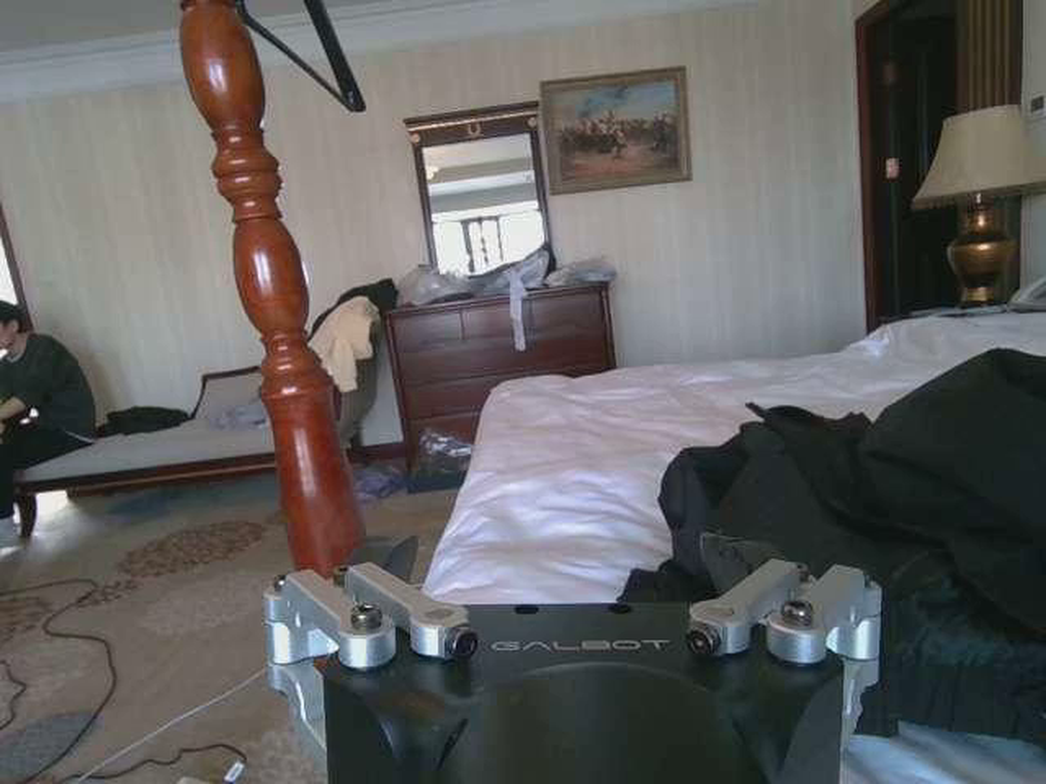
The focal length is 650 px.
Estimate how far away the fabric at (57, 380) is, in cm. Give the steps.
Actual size ≈ 31.4 cm
Edges: (39, 411), (73, 355)
Size in pixels = √((73 − 39)² + (411 − 355)²) = 66 px
Distance from the camera = focal length × actual size / size in pixels = 650 × 31.4 / 66 = 309.2 cm
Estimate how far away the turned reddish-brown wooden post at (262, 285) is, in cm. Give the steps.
Actual size ≈ 7.3 cm
Edges: (238, 291), (302, 277)
Size in pixels = √((302 − 238)² + (291 − 277)²) = 66 px
Distance from the camera = focal length × actual size / size in pixels = 650 × 7.3 / 66 = 71.9 cm
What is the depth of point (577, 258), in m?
3.76
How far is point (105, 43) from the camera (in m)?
3.51
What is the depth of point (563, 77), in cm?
359.2
